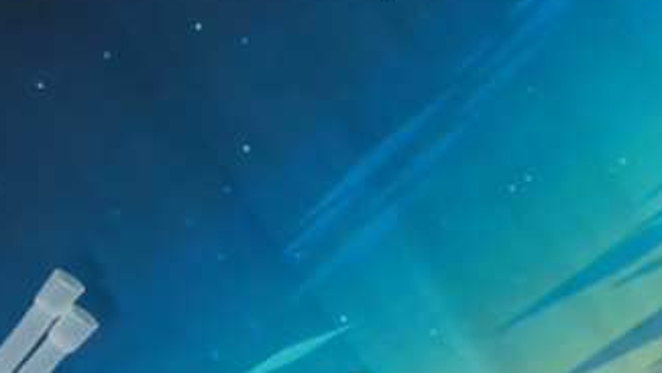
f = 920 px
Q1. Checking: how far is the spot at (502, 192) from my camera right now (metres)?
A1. approximately 0.412 m

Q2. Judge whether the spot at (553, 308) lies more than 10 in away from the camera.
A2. yes

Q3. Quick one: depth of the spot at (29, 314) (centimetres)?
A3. approximately 41.9 cm

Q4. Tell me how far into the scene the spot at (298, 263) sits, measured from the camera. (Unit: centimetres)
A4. approximately 41.5 cm

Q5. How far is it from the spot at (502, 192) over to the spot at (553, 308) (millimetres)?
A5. approximately 57 mm

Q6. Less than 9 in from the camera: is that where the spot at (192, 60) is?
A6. no

